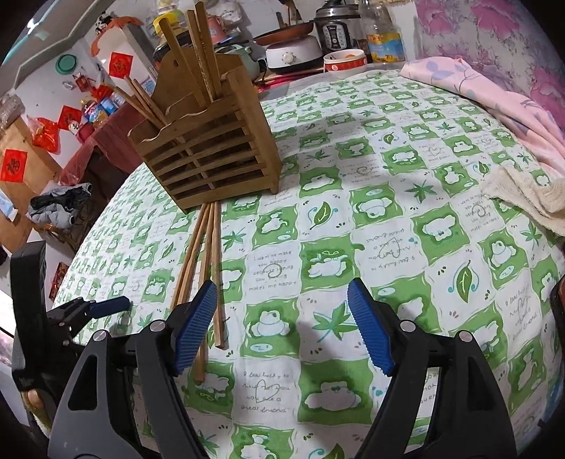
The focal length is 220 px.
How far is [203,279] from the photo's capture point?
191mm

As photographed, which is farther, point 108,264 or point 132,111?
point 132,111

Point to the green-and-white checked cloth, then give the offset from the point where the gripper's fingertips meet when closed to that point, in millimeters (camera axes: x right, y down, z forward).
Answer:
(371, 212), offset (74, -48, 44)

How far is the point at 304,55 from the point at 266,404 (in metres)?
0.896

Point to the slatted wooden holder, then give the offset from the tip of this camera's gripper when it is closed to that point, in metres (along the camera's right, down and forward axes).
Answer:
(212, 155), offset (-0.076, -0.112, 0.086)

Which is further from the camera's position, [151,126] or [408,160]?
[151,126]

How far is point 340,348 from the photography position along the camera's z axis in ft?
0.383

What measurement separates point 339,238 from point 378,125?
7.69 inches

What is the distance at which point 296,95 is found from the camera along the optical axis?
18.31 inches

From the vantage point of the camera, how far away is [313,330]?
5.15 inches

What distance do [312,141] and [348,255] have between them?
0.187 metres

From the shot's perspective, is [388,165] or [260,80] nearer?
[388,165]

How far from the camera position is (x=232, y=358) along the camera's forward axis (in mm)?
134

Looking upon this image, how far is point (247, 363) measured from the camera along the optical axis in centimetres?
12.9

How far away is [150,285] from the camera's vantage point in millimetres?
212

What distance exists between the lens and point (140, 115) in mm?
1545

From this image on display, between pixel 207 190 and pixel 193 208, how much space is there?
49mm

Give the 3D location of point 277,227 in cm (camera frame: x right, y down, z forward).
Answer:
(-0.5, 0.1, 20.1)

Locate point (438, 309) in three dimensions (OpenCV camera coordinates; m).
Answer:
(0.099, 0.053, 0.105)
